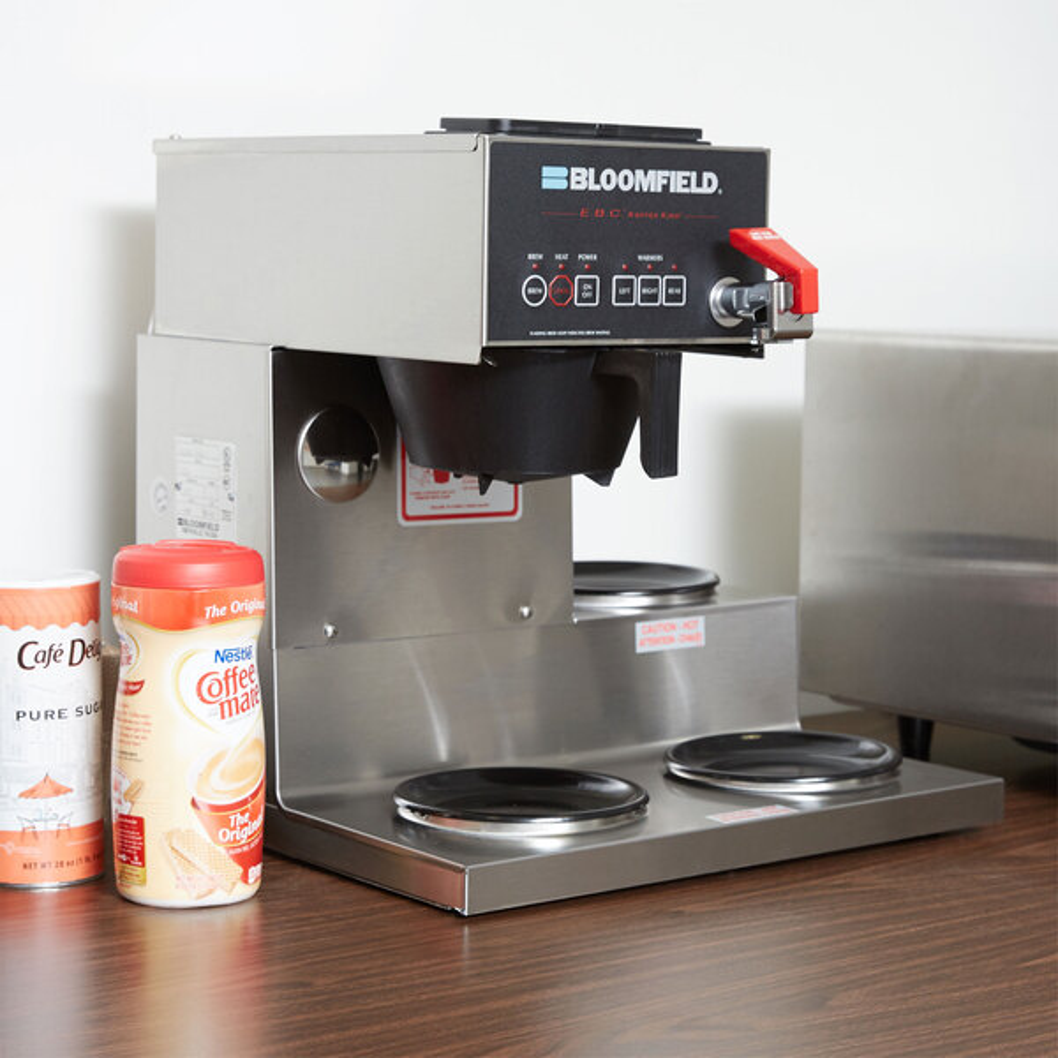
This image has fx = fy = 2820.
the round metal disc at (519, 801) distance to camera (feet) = 4.8
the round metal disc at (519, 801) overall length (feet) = 0.4
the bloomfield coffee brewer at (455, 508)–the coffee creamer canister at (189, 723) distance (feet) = 0.7
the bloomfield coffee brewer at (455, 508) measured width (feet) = 1.4
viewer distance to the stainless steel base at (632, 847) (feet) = 4.6
